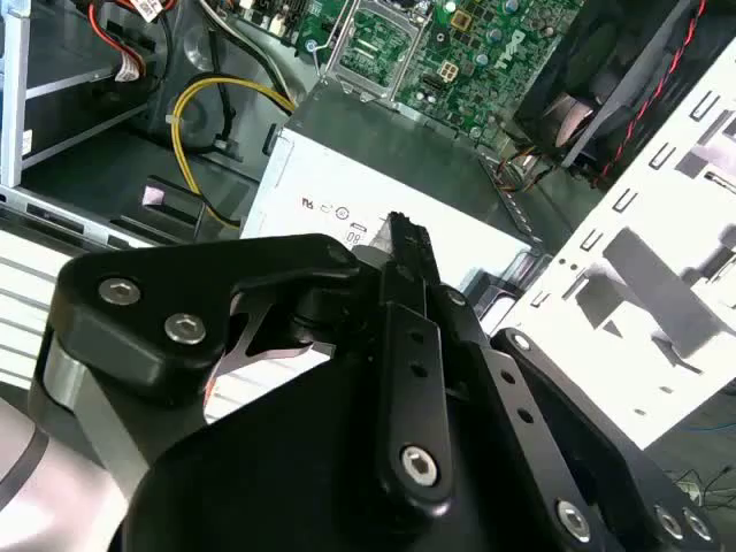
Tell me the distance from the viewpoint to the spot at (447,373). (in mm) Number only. 104
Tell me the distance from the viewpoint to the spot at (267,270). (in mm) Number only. 99
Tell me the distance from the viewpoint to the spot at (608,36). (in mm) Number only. 211
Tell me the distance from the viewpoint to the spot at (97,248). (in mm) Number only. 225
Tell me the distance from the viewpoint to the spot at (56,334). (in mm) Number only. 74
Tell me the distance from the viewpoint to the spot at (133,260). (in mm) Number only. 83
